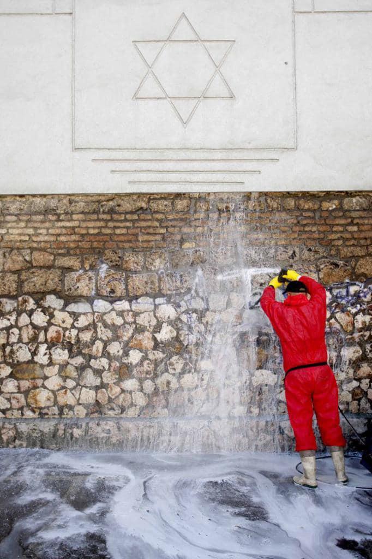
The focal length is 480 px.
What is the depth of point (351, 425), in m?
4.559
